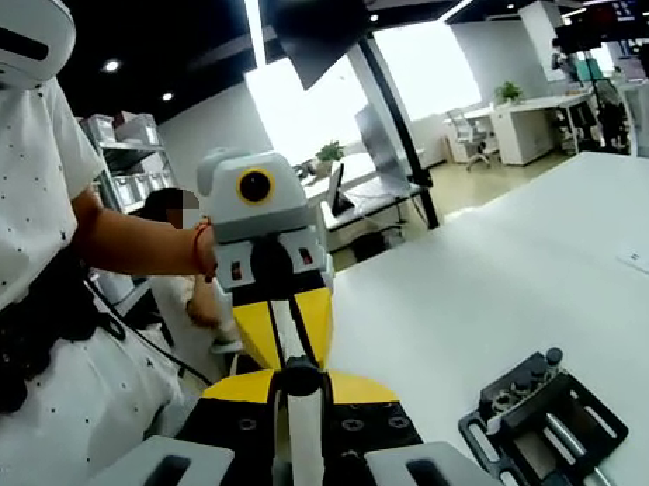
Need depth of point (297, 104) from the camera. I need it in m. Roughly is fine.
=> About 4.29 metres from the camera.
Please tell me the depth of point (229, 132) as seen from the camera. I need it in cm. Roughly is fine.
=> 437 centimetres or so.
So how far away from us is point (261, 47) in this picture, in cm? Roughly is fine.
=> 342 centimetres.
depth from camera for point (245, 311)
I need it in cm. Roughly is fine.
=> Maybe 16 centimetres.
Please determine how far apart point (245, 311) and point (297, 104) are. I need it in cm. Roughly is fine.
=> Somewhere around 469 centimetres.
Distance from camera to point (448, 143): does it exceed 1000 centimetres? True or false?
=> False
